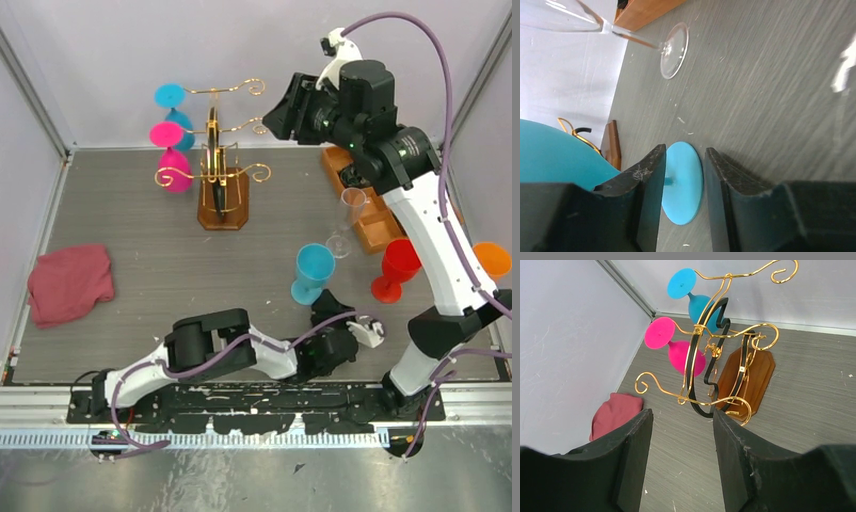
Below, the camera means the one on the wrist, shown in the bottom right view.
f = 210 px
[INFO] camera depth of the spot at (547, 407): 0.70 m
[INFO] farther target (the spot at (837, 318), the spot at (572, 421)): the spot at (572, 421)
[INFO] farther one between the spot at (670, 462) and the spot at (718, 301): the spot at (670, 462)
[INFO] the spot at (777, 431) camera distance: 0.51 m
[INFO] the spot at (670, 462) distance from the spot at (837, 318): 0.59 m
[INFO] the spot at (847, 300) distance to camera: 0.46 m
